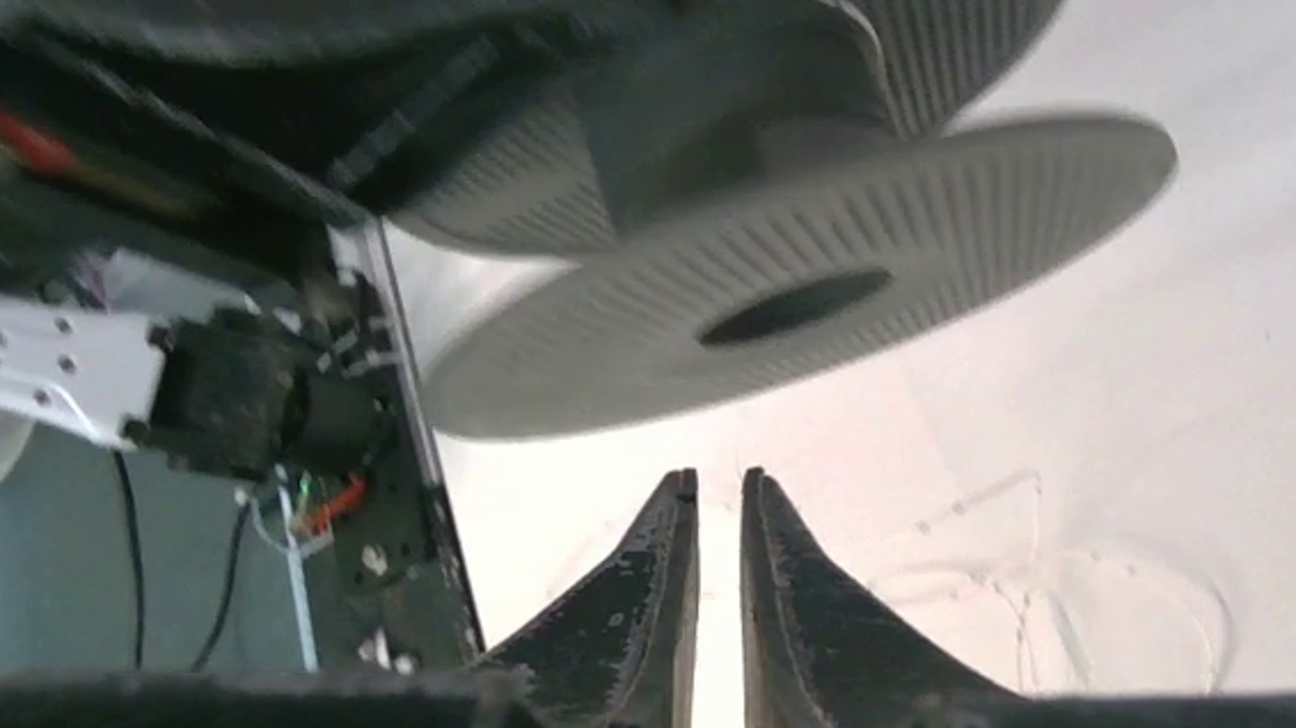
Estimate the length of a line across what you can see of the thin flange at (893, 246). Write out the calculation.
Actual size ≈ 17.6 cm
Opposite edges: (426, 391), (1174, 160)
Size in the image = sqrt((1174 - 426)^2 + (391 - 160)^2) = 783 px
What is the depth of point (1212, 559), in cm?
38.0
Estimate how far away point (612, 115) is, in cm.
22.2
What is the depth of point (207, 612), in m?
0.652
